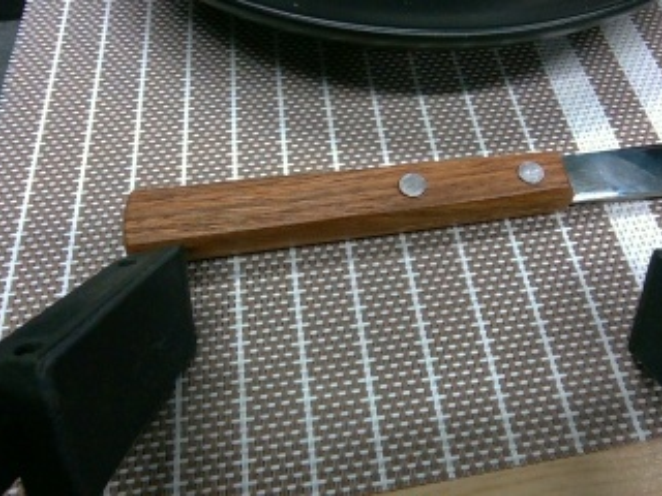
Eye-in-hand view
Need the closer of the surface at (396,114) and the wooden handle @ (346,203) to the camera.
the wooden handle @ (346,203)
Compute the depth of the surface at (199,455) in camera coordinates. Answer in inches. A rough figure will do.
4 inches
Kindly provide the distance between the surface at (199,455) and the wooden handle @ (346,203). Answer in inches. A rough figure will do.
2 inches
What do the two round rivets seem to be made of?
Silvery metal
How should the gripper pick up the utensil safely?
Close the jaws around the brown grip and keep clear of the metal end.
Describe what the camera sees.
A utensil with a brown, riveted handle and a metal end lies across a woven mat with pale stripes. Part of a dark, rounded object shows at the top, and black gripper fingers come in from the left and right. A strip of light tan surface is visible at the bottom.
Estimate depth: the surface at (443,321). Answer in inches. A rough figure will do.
4 inches
